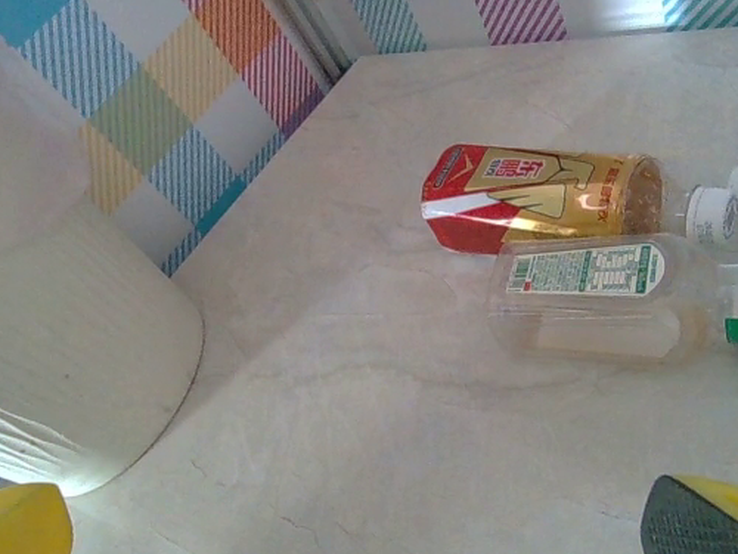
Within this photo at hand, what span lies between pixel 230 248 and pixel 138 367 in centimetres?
19.1

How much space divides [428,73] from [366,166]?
0.14m

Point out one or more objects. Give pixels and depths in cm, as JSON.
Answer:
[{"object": "green-printed label", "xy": [594, 272], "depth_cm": 29.8}, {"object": "red-and-gold bottle", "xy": [539, 194], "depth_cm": 34.7}]

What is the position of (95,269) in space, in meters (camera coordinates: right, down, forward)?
(-0.207, -0.006, 0.429)

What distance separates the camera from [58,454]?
432mm

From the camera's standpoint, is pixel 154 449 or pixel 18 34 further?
pixel 18 34

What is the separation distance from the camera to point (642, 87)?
453 mm

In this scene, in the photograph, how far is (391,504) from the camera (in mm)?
338

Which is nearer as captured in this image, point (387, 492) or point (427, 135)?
point (387, 492)

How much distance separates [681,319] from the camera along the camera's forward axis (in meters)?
0.28

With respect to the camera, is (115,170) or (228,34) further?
(228,34)

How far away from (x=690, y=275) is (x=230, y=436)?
0.33m

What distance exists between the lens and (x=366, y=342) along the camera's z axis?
429 mm

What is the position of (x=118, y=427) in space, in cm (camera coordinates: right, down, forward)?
(-20.0, 12.0, 45.1)

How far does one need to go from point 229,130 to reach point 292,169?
13.2cm

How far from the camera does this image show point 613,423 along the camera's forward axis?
12.04 inches

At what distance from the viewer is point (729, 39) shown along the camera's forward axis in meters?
0.44

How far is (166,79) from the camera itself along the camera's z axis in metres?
0.66
